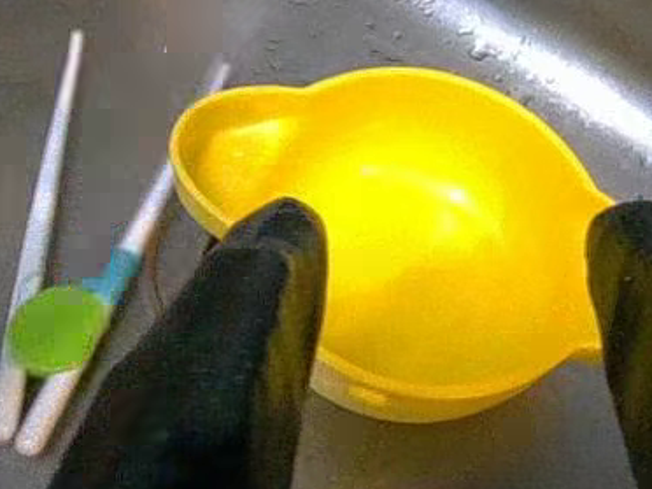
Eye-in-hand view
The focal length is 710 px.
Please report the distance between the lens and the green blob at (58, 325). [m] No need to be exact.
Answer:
It's 0.19 m away.
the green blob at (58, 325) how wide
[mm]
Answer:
About 24 mm, judging by the image.
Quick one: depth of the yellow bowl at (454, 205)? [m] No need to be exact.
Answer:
About 0.23 m from the camera.
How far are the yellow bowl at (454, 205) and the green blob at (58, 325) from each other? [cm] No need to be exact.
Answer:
roughly 12 cm
